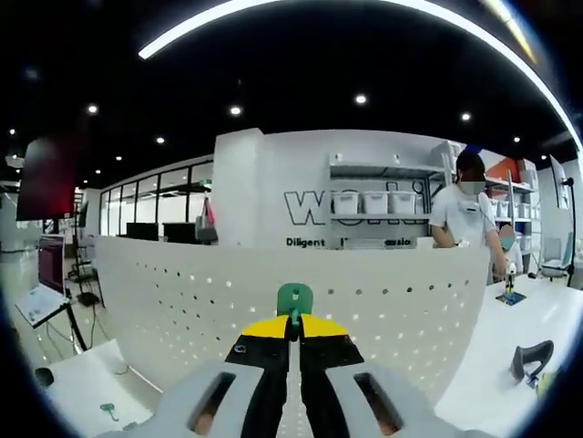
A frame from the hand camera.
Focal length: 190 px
I'd like the distance from the camera to the small green hook located at (x=294, y=298). Give it in m. Answer in JSON. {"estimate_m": 0.13}
Find the depth of the white perforated board located at (x=364, y=301). Give it in m. Answer in JSON. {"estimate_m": 0.16}
Where along the depth axis is point (x=417, y=318), counting from the camera, in m? Answer in JSON. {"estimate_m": 0.15}
Estimate how far from the lens point (x=343, y=278) is. Give it in m. Answer in JSON. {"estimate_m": 0.17}
Less than 6 m from the camera: is that where point (x=274, y=231) is? Answer in JSON. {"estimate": true}
Depth to point (x=365, y=225), please. Give it in m. Answer in JSON. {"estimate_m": 2.42}
Depth to point (x=440, y=305), please. Give it in m. Answer in JSON. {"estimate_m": 0.15}
